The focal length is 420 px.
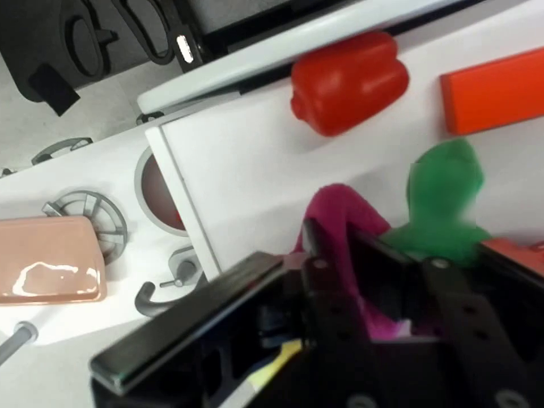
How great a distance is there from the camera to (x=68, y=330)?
739 millimetres

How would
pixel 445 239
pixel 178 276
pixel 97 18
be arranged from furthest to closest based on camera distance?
pixel 178 276
pixel 97 18
pixel 445 239

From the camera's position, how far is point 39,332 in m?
0.746

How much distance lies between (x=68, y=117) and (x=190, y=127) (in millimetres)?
1012

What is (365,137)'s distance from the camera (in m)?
0.213

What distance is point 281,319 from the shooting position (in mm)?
123

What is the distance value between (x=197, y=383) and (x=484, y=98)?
0.174 m

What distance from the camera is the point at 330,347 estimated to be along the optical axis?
8.5 centimetres

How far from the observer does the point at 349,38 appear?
17.2 cm

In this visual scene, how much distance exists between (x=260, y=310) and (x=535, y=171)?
16.9cm

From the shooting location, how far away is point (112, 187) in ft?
2.115

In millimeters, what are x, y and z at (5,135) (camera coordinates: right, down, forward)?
(-722, -187, 1114)

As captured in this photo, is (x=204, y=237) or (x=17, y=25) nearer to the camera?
(x=204, y=237)

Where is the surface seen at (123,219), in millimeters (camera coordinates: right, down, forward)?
(-237, 24, 657)

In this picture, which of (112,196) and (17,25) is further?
(112,196)

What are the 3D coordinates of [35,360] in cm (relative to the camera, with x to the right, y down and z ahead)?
(-78.0, 51.9, 135.9)

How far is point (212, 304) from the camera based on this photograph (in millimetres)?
106

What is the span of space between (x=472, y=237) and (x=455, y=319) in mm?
54

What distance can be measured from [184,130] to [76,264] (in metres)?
0.544

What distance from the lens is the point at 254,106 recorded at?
212 mm

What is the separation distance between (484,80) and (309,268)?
0.129m

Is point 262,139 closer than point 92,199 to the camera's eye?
Yes

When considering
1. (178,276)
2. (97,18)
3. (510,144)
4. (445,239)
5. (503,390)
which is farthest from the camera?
(178,276)
